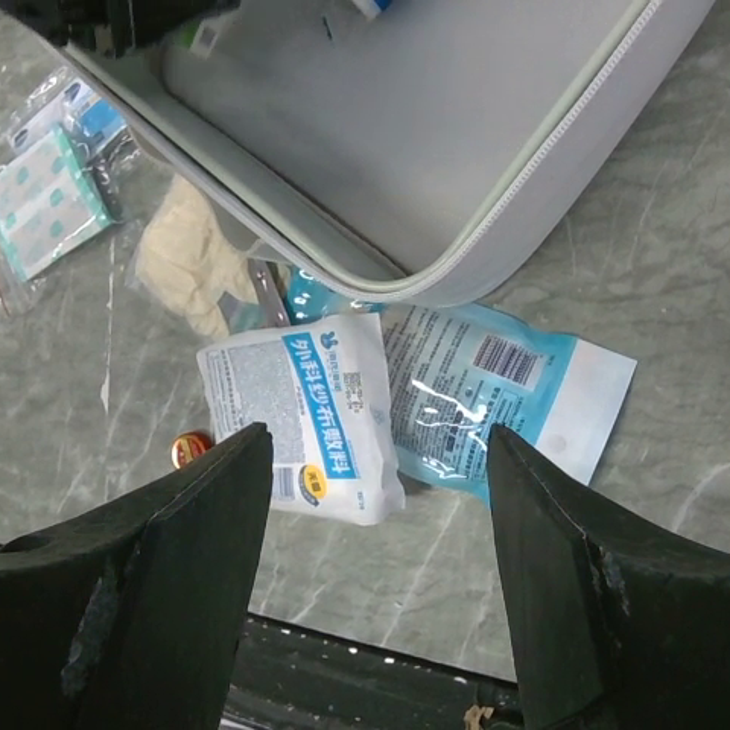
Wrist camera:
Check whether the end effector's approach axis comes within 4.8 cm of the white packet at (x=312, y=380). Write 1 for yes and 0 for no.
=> 0
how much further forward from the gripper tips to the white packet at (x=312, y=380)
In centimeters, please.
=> 9.3 cm
